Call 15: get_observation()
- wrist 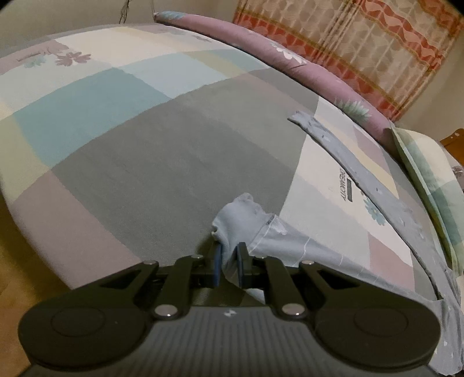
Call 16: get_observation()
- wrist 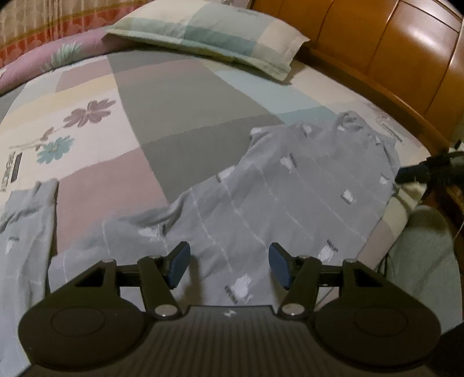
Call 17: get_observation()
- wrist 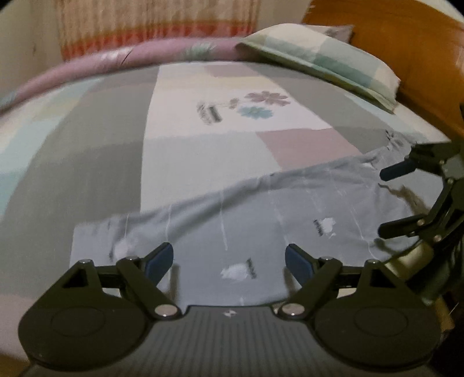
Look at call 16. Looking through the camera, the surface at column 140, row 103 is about 14 in away.
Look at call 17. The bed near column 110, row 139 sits 12 in from the camera.
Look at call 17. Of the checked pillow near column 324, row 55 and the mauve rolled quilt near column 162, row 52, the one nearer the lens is the checked pillow.
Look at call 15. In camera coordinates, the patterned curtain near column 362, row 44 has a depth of 62 in.
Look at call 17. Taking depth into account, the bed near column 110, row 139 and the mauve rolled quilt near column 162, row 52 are 27 in apart.
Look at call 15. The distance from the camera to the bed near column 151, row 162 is 9 in.
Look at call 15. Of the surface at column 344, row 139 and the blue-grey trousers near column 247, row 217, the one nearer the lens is the blue-grey trousers near column 247, row 217.
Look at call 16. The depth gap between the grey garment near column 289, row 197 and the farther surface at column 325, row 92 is 11 in.
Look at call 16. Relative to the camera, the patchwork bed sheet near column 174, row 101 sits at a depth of 14 in.
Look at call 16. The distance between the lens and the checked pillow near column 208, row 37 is 20 in.
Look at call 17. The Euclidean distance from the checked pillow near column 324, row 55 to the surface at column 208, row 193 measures 31 in.
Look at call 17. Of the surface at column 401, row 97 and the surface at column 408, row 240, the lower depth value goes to the surface at column 408, row 240.
